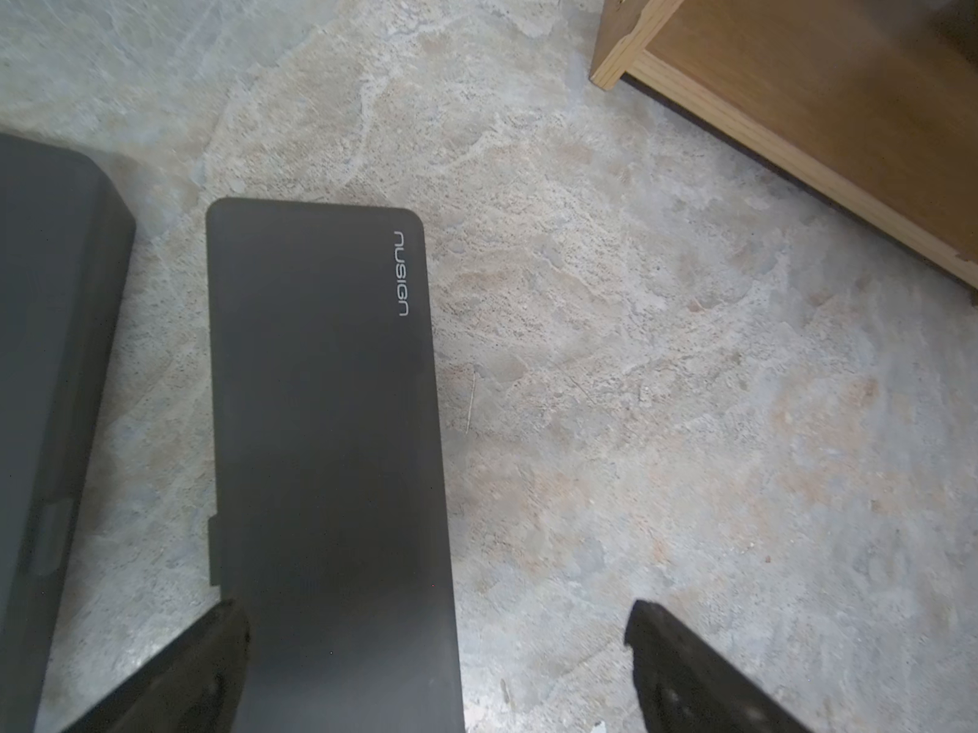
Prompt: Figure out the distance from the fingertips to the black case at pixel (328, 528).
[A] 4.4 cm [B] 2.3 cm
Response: [A]

